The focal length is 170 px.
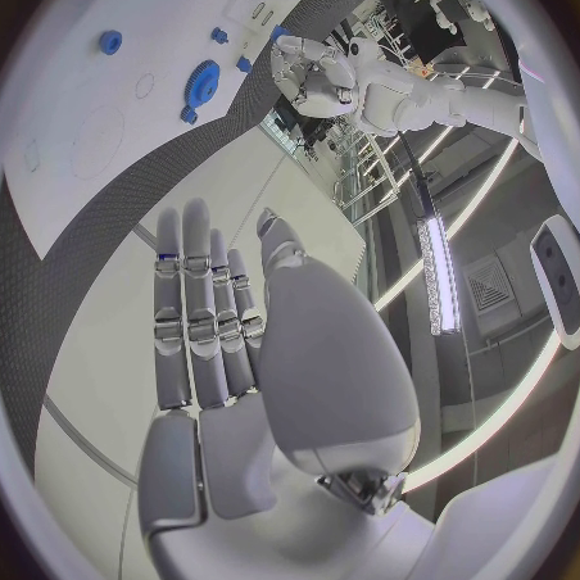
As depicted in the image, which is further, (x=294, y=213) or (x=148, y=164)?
(x=294, y=213)

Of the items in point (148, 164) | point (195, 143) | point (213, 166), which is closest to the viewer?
point (148, 164)

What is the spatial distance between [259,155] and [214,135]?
3.210 feet

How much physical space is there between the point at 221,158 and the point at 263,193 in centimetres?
37.5

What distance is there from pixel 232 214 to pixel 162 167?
96.9 cm

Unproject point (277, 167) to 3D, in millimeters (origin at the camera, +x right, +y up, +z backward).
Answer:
(-94, 763, -1225)

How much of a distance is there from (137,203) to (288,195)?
1.20 meters

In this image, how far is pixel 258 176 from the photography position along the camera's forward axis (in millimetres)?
1190

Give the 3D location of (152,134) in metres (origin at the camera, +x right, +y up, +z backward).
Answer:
(-0.175, 0.158, -0.143)

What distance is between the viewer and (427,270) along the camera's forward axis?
21.66 inches

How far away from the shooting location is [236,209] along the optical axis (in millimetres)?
1151

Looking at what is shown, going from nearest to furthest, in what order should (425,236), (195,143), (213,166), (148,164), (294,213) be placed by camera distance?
(148,164), (195,143), (425,236), (213,166), (294,213)

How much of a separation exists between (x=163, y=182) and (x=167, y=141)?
0.318 ft

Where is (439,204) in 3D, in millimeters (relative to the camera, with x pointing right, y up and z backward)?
(2857, 1289, -2439)

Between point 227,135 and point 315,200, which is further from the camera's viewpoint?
point 315,200

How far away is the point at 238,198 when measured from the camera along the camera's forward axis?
1143mm

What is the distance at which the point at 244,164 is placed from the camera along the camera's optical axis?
3.676 feet

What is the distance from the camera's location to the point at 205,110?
0.22 m

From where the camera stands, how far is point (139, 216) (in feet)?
0.78

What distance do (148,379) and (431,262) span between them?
159.6cm

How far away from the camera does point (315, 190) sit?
135.9 cm

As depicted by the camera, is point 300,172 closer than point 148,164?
No

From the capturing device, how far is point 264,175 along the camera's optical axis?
1.21 metres
